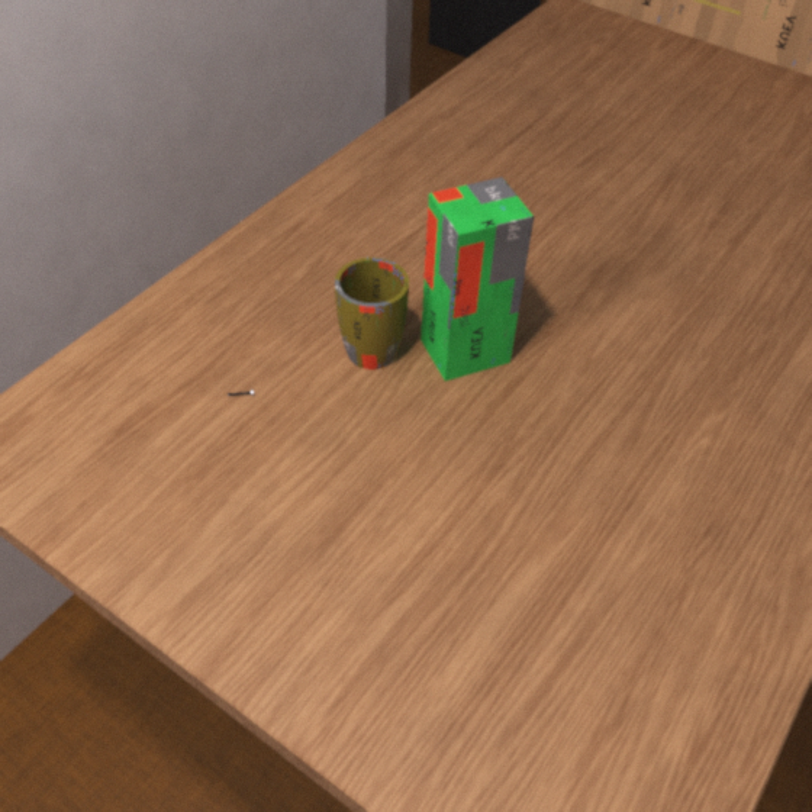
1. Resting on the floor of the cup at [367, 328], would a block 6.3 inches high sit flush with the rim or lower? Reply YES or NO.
NO
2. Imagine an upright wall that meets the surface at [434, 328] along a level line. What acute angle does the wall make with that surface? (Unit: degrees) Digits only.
0
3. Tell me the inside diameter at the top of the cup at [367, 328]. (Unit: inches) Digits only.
2.2
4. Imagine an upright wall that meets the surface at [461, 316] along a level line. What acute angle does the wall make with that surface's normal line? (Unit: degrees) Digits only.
90
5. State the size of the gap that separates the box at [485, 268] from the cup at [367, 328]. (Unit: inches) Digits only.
0.7
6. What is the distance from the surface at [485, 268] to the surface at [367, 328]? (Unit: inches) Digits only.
4.6
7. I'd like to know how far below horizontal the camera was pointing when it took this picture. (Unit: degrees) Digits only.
49
